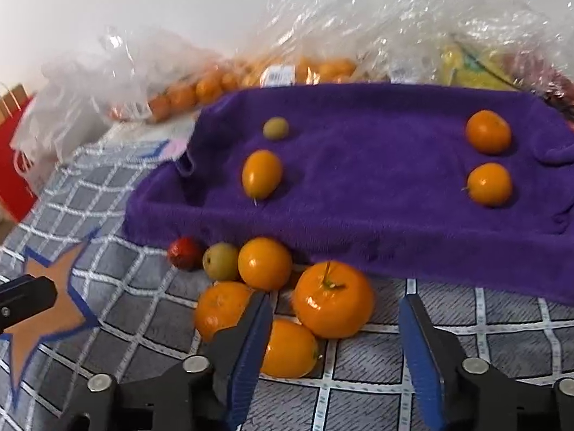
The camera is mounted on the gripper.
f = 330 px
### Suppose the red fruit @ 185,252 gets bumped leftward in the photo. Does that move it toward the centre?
no

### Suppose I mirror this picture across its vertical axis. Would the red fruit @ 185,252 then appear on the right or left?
right

